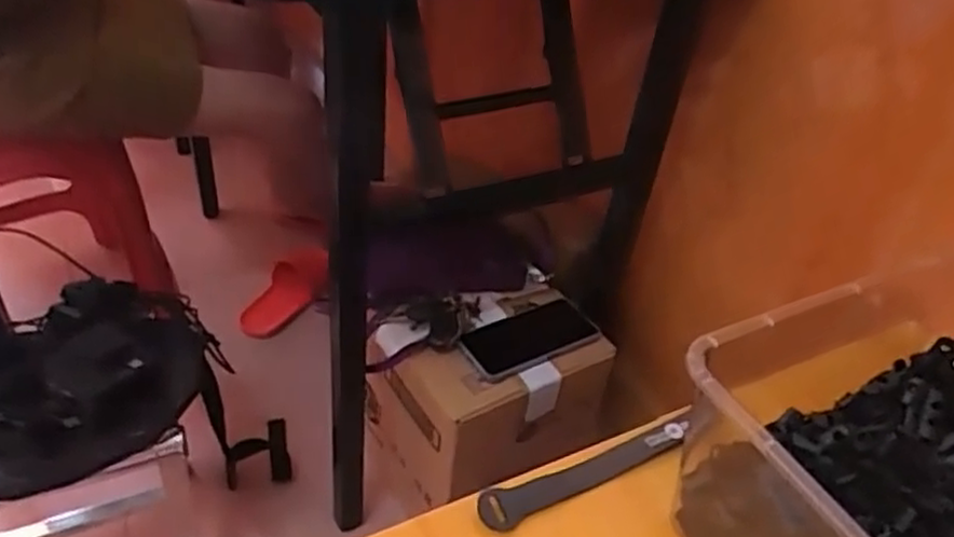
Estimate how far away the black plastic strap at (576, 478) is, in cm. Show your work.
Edge pixels: (477, 515), (685, 435)
Actual size across the view ~ 15.0 cm
Apparent size = sqrt((685 - 477)**2 + (515 - 435)**2) = 223 px
Focal length ~ 760 px
Distance from the camera = focal length * actual size / apparent size = 760 * 15.0 / 223 = 51.1 cm
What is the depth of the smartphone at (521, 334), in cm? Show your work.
Edge pixels: (470, 361), (583, 314)
Actual size across the view ~ 14.6 cm
Apparent size = sqrt((583 - 470)**2 + (361 - 314)**2) = 122 px
Distance from the camera = focal length * actual size / apparent size = 760 * 14.6 / 122 = 91.0 cm
